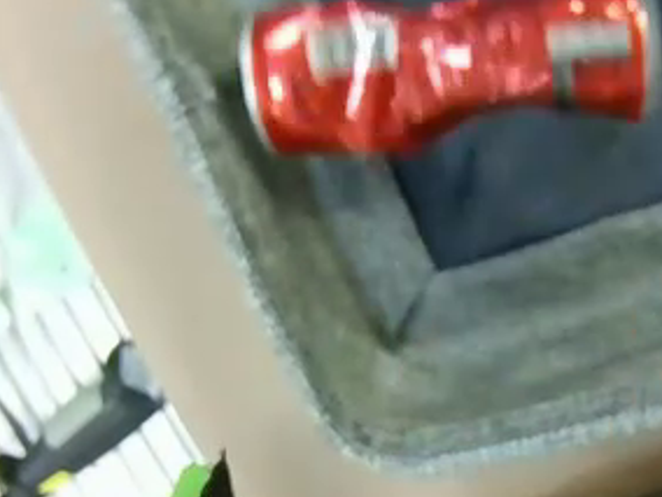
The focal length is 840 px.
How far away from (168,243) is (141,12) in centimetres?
13.9

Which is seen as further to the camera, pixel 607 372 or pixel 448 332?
pixel 448 332

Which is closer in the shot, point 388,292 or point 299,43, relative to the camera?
point 299,43

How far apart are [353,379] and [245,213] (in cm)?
6.9

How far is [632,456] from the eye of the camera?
0.332 m

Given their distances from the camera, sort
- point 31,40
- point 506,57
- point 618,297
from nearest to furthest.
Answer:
point 506,57
point 618,297
point 31,40

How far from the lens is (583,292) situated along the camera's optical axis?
30.2cm

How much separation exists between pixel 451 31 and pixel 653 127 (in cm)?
8.8

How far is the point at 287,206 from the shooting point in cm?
30.1

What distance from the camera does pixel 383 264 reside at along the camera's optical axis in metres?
0.322

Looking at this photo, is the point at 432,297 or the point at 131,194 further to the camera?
the point at 131,194

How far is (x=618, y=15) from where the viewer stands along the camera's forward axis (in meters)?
0.228

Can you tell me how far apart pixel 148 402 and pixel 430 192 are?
30.7cm

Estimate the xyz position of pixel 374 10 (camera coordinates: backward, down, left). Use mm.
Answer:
(-257, -73, -13)

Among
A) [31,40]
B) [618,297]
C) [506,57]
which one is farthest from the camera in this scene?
[31,40]

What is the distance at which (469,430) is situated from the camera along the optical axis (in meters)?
0.267

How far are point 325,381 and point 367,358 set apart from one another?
0.127 feet

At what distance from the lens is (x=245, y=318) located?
14.55 inches

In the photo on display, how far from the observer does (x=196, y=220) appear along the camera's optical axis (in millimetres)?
360

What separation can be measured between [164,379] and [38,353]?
23.1cm

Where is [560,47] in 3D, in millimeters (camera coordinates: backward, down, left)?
(-234, -57, -64)

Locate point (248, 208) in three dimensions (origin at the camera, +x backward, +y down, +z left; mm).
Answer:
(-271, -13, 26)

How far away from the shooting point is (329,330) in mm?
292
